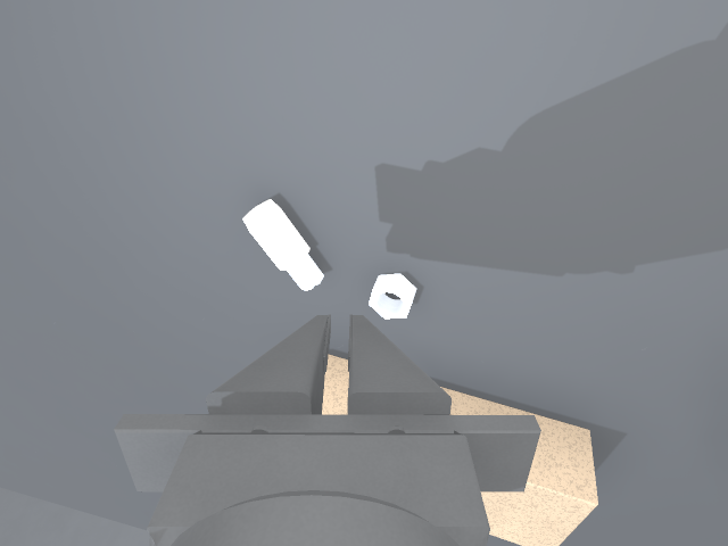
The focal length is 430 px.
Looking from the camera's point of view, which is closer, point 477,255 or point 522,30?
point 522,30

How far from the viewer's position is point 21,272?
0.994 ft

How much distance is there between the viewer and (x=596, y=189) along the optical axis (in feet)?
0.509

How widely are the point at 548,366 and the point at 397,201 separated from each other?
0.111m

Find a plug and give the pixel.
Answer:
(283, 243)

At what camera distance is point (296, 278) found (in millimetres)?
208

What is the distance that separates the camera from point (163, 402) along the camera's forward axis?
0.359 meters

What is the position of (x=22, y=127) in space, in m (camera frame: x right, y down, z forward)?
(-0.173, -0.073, 0.220)

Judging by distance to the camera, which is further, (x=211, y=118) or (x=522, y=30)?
(x=211, y=118)

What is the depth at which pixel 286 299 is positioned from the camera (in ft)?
0.784

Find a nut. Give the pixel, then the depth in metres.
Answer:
(389,304), 0.212 metres

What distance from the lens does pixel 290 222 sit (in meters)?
0.202

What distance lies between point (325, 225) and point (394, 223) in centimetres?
3.3

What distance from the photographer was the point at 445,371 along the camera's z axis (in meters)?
0.236

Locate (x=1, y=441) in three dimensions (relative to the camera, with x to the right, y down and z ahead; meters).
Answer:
(-0.473, 0.220, 0.567)

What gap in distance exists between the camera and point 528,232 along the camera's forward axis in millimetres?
173

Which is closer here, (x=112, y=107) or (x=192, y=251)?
(x=112, y=107)

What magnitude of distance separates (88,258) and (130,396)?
6.09 inches

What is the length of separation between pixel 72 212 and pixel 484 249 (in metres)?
0.228
